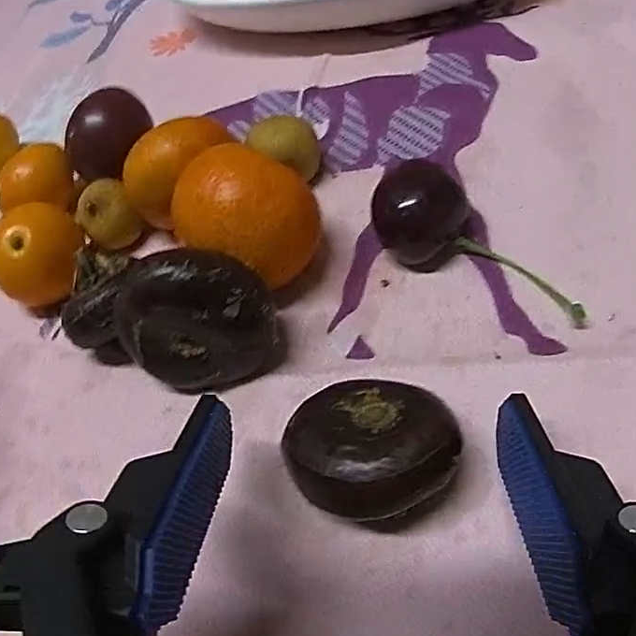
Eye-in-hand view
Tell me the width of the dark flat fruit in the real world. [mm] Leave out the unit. 36
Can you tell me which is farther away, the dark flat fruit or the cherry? cherry
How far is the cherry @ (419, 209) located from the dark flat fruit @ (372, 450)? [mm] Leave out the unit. 73
